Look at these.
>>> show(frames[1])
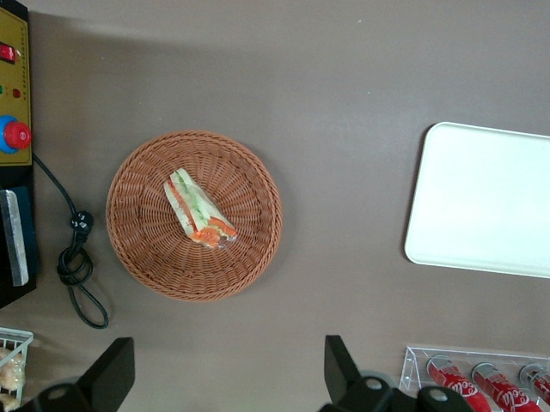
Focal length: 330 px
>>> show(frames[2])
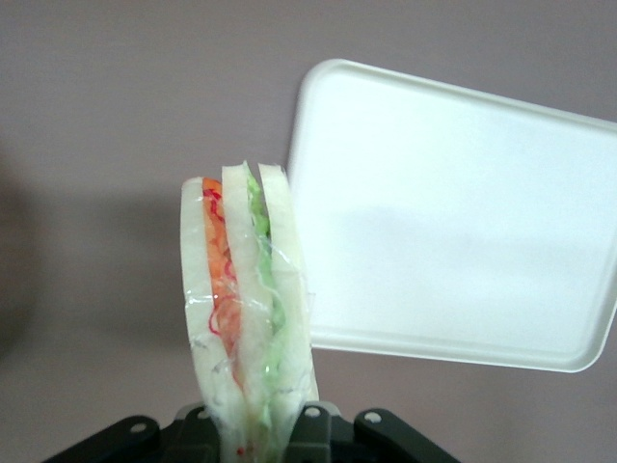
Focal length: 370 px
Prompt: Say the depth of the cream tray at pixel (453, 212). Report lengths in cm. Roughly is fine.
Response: 37 centimetres

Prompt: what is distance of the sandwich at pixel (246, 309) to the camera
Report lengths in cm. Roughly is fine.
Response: 12 centimetres

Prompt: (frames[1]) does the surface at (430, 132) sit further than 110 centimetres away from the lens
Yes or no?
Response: no

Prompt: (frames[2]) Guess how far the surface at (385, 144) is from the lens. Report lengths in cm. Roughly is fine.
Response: 35 centimetres

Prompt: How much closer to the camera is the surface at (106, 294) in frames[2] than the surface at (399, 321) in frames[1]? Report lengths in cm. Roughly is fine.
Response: 32 centimetres

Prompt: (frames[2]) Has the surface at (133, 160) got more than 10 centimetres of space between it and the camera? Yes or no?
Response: yes

